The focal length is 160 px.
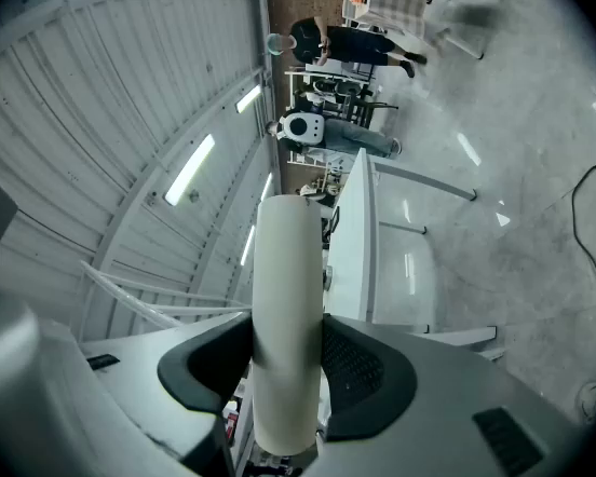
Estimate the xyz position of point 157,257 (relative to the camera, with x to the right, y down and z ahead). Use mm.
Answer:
(-1930, 283, 1807)

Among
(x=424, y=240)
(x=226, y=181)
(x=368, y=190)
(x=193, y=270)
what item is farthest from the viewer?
(x=226, y=181)

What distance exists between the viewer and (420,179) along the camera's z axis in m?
0.67

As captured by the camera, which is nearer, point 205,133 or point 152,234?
point 152,234

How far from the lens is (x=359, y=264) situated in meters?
0.50

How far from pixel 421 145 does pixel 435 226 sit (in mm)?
782

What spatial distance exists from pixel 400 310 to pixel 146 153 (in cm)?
302.7

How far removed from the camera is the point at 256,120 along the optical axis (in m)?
3.89

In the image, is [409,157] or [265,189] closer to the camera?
[409,157]

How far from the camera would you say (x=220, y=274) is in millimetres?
3881

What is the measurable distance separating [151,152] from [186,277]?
2099 mm

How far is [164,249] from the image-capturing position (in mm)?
1933

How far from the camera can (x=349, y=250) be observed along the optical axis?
638mm

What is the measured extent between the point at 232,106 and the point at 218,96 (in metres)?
0.74

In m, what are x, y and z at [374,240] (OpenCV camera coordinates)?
(0.245, 0.007, 0.503)

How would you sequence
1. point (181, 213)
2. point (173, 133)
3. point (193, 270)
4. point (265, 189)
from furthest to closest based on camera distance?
point (265, 189) > point (193, 270) > point (181, 213) > point (173, 133)

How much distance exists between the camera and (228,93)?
6.930ft

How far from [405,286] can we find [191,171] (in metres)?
2.64

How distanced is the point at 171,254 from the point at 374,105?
3.55 metres

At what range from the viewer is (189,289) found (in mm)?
2617

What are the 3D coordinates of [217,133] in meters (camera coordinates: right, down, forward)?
(-1.498, -1.974, 2.520)

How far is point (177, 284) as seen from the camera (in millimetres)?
2308

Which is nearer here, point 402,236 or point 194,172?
point 402,236
